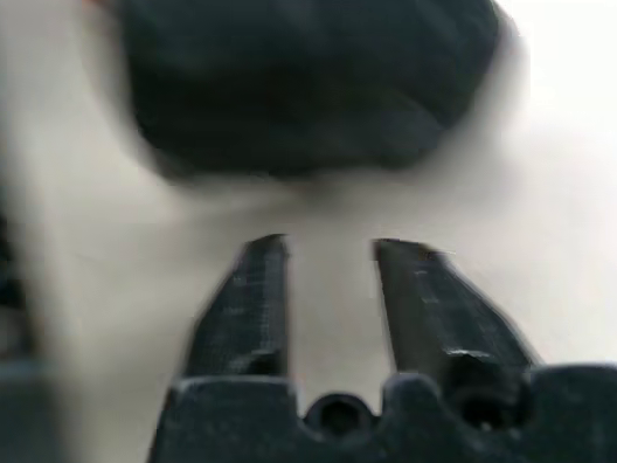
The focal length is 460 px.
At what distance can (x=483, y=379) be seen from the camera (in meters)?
0.067

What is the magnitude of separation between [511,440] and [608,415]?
13 mm

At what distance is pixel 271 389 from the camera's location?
0.059 metres

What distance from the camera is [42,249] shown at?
0.492ft

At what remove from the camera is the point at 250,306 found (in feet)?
0.240

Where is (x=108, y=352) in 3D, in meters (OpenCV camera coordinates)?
(-0.059, 0.035, 0.134)

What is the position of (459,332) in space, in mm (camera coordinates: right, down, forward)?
(23, 15, 69)

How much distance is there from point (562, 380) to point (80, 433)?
12.0 centimetres

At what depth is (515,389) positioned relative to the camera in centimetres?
6.3

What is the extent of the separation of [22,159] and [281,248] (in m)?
0.123

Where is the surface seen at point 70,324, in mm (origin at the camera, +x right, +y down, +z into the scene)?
(-72, 28, 138)

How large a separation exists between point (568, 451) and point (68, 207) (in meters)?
0.158

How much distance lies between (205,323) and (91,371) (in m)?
0.082

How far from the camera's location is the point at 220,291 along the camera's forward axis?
0.077m

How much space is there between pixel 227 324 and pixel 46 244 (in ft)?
0.365

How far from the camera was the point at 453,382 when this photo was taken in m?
0.068

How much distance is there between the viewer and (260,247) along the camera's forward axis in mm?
100

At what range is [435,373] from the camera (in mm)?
69
